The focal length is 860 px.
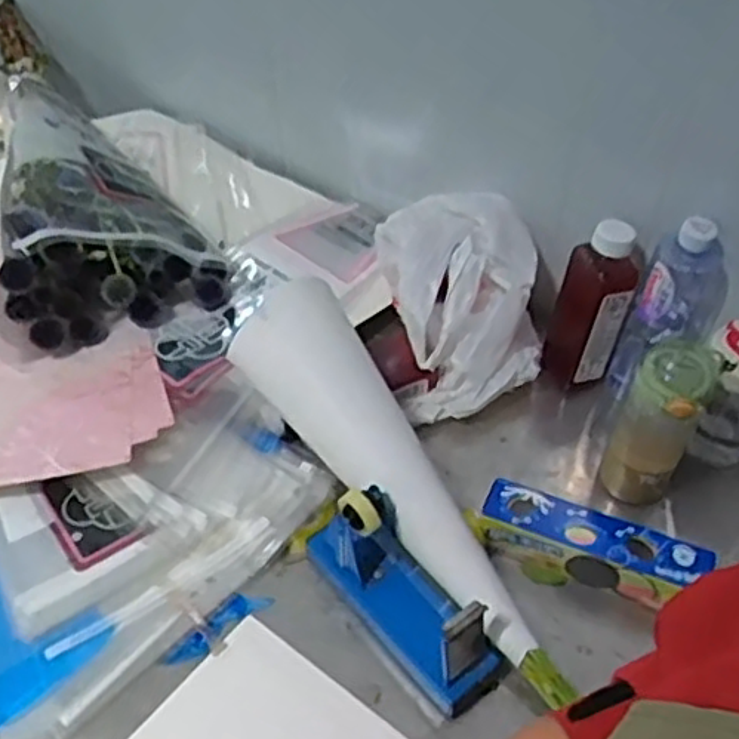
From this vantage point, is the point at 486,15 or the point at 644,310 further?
the point at 644,310

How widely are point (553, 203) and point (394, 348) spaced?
28.7 centimetres

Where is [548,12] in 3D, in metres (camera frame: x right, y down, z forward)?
(0.159, -0.317, 0.762)

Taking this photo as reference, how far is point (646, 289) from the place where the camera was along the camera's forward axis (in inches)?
33.94

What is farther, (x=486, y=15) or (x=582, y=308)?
(x=582, y=308)

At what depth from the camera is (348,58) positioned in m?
1.089

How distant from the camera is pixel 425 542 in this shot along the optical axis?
2.544ft

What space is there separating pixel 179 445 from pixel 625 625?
47.2 cm

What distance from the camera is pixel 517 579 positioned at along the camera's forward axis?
0.817m

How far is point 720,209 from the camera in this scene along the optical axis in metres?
0.840

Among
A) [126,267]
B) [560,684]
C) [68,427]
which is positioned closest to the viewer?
[560,684]

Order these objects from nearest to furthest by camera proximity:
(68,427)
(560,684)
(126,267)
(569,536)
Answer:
(560,684) < (569,536) < (68,427) < (126,267)

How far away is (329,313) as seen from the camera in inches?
33.61

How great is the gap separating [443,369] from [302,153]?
0.490 meters

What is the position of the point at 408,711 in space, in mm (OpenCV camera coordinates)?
(33, 295, 735)

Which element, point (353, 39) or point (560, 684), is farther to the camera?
point (353, 39)

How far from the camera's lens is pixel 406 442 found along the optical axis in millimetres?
825

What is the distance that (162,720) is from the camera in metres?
0.720

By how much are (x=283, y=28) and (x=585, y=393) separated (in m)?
0.649

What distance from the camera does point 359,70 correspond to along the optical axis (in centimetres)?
108.0

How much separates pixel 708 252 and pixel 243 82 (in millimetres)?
815

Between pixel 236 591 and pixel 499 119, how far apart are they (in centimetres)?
57.4

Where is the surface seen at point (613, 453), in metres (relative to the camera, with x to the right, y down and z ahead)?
(0.246, 0.085, 0.859)
